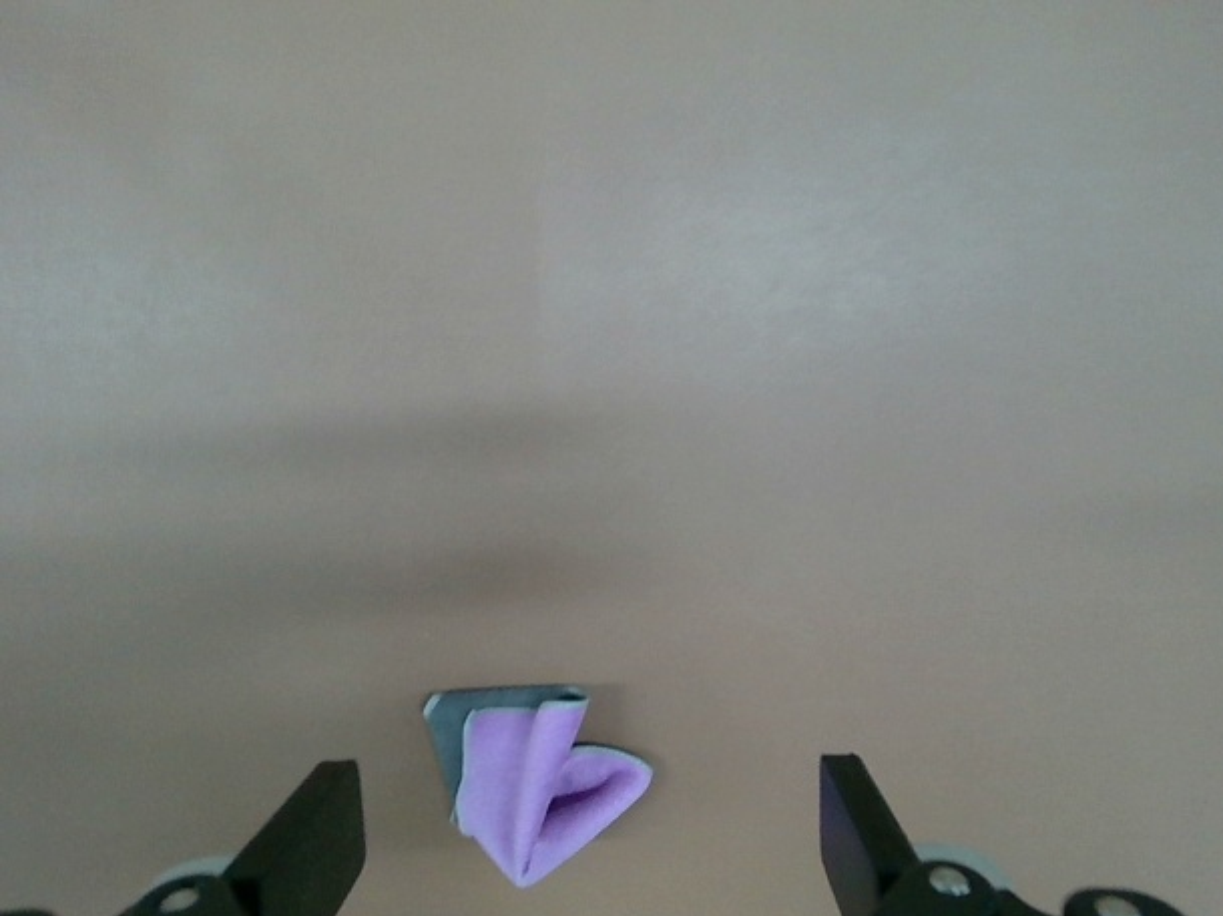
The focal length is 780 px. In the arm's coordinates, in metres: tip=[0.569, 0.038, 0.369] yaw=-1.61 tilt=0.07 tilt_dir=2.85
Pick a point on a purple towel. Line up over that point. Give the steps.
Purple towel: pixel (537, 794)
Where the gripper would land: (635, 474)
Gap right in the image ≈ -0.069 m
Gap up in the image ≈ -0.214 m
Image right, in the arm's axes = (cos(yaw), sin(yaw)) = (cos(-1.61), sin(-1.61)) = (-0.039, -0.999)
Image up, in the arm's axes = (-sin(yaw), cos(yaw)) = (0.999, -0.039)
Move = gap right · image right + gap up · image up = -0.069 · (-0.039, -0.999) + (-0.214) · (0.999, -0.039) = (-0.211, 0.077) m
New position = tip + move = (0.569, 0.038) + (-0.211, 0.077) = (0.358, 0.115) m
Length of the move = √((-0.211)² + 0.077²) = 0.225 m
Lined up before the move (within 0.02 m)? 0.225 ≥ 0.02, so no
